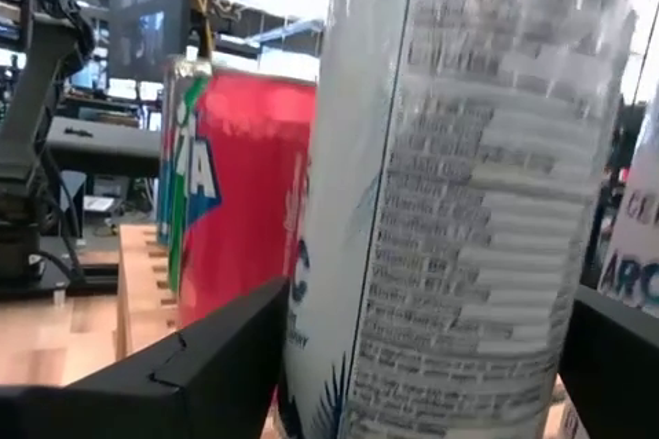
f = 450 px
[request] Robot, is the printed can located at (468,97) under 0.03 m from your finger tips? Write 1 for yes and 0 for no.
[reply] 0
